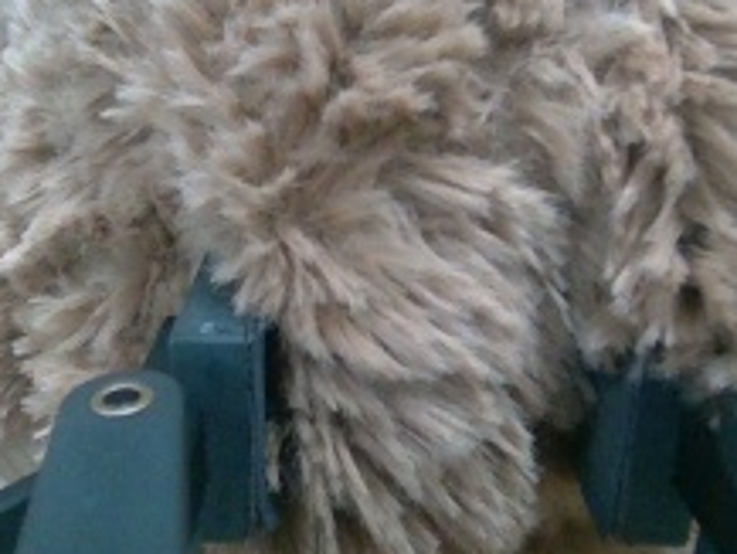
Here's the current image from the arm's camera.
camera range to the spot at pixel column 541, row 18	7.2 centimetres
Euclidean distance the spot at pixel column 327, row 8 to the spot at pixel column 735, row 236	4.6 centimetres
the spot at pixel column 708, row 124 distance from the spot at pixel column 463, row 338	3.2 centimetres
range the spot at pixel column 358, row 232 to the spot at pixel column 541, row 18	2.8 centimetres
